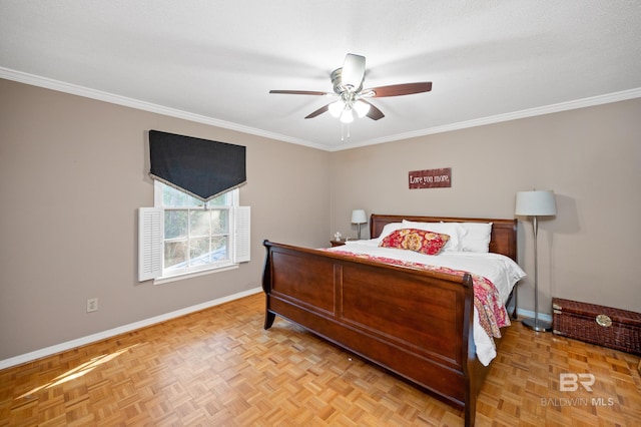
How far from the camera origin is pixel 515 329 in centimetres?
287

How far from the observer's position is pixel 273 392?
191cm

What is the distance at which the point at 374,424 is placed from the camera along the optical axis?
1624 millimetres

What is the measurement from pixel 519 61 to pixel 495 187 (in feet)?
5.42

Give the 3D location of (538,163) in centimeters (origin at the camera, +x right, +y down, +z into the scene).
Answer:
(244, -56, 300)

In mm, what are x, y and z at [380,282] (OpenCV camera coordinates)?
(432, 497, 1940)

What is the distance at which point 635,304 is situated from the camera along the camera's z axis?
101 inches

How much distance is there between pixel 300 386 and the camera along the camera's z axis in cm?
196

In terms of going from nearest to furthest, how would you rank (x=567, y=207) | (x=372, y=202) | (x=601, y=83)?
(x=601, y=83), (x=567, y=207), (x=372, y=202)

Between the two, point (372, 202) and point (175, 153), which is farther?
point (372, 202)

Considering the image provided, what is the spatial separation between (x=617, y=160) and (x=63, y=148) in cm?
523

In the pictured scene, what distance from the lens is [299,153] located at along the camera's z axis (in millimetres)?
4488

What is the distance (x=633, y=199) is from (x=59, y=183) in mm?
5326

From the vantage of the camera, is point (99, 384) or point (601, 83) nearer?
point (99, 384)

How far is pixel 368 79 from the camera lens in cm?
231

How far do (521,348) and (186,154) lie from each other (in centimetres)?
399

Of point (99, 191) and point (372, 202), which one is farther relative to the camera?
point (372, 202)

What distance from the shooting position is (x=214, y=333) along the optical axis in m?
2.76

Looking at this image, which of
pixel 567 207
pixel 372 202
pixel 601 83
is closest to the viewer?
pixel 601 83

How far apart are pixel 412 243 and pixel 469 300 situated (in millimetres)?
1754

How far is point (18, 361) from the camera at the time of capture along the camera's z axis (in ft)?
7.31

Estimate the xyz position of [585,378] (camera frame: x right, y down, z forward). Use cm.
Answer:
(201, 125, 203)

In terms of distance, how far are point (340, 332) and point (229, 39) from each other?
230 cm
